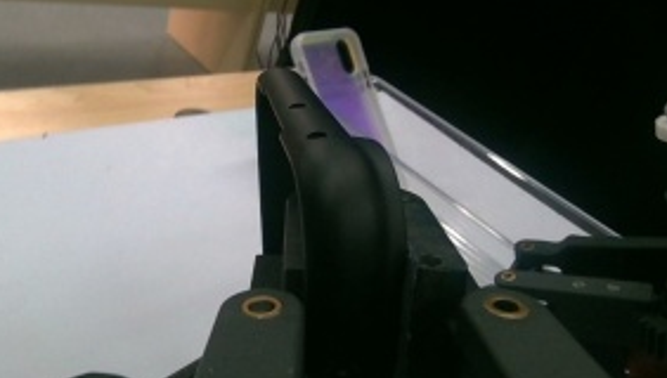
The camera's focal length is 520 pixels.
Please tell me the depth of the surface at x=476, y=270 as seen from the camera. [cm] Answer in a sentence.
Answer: The surface at x=476, y=270 is at a depth of 39.9 cm.
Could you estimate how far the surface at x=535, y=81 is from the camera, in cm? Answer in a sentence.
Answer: The depth of the surface at x=535, y=81 is 80.7 cm.
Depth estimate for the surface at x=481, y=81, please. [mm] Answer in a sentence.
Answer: Looking through the camera, the surface at x=481, y=81 is about 901 mm away.
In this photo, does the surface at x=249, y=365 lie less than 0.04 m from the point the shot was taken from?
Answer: Nope
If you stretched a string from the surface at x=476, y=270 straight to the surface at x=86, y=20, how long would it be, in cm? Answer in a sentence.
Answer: Going straight from the surface at x=476, y=270 to the surface at x=86, y=20 covers 169.6 cm.
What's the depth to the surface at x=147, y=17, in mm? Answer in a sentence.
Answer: From where the picture was taken, the surface at x=147, y=17 is about 1859 mm away.
